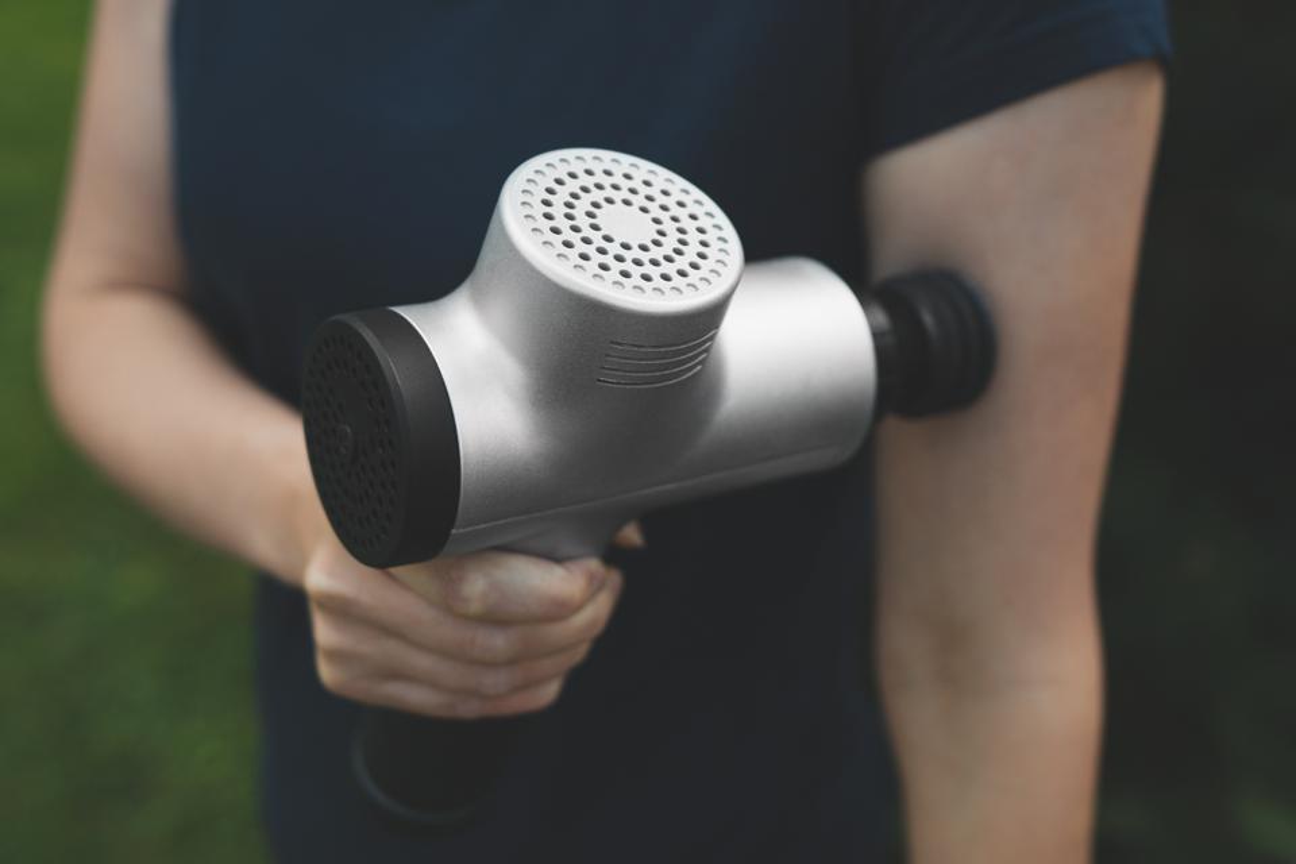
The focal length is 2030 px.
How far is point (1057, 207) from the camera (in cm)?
53.9
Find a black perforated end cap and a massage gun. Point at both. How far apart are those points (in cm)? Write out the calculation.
Black perforated end cap: at (380, 439), depth: about 47.8 cm
Massage gun: at (600, 402), depth: about 49.3 cm
Difference across the image: about 5.2 cm
Depth difference = 49.3 - 47.8 = 1.5 cm
Straight-line distance = sqrt(difference across the image^2 + depth difference^2) = sqrt(5.2^2 + 1.5^2) = 5.4 cm
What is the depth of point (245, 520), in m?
0.616
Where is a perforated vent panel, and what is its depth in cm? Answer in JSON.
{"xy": [624, 226], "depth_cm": 48.2}
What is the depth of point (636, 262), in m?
0.479
